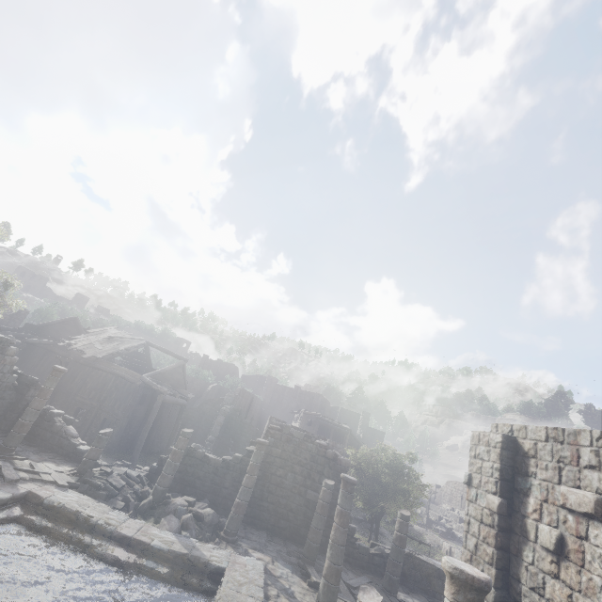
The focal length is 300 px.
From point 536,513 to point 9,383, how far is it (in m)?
21.3

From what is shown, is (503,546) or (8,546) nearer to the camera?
(503,546)

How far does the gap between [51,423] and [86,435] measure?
8.03 meters

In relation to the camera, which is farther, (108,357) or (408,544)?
(408,544)

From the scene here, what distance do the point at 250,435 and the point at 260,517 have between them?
2575 centimetres

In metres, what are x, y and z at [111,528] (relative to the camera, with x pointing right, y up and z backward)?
(-6.16, -7.38, -9.78)

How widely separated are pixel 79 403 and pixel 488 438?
2738 cm

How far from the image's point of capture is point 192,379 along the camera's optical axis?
6084 cm

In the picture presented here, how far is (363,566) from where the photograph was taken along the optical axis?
14820mm

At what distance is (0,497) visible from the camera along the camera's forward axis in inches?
354

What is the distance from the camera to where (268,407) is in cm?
5734

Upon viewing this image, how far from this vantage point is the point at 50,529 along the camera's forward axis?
948 cm

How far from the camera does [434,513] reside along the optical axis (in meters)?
49.6

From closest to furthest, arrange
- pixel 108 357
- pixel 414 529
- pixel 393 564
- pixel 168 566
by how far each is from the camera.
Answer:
pixel 168 566
pixel 393 564
pixel 108 357
pixel 414 529

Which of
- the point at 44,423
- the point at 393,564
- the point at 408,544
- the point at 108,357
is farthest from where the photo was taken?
the point at 408,544

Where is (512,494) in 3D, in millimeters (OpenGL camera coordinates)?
(5114, -4681, -7289)

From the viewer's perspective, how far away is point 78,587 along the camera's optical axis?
7.59 meters

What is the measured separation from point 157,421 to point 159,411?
874 millimetres

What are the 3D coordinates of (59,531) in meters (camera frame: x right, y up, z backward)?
(-7.62, -7.29, -9.51)

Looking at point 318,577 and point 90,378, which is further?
point 90,378

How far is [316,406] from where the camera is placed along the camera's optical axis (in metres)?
56.6

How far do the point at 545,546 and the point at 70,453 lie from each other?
19.3 metres

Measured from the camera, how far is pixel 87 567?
8477mm
